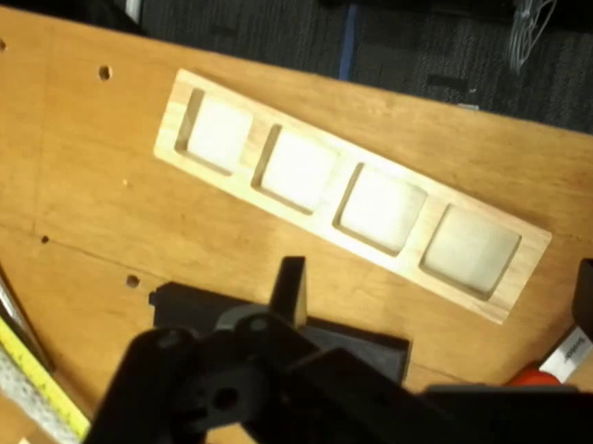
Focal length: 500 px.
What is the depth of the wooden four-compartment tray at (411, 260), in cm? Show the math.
Physical size ~ 22.2 cm
Edges: (165, 110), (527, 280)
Size in pixels = sqrt((527 - 165)**2 + (280 - 110)**2) = 400 px
Depth = focal length * physical size / size in pixels = 500 * 22.2 / 400 = 27.8 cm
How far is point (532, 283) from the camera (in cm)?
26.4
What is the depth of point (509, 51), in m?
0.765
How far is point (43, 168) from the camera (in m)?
0.335
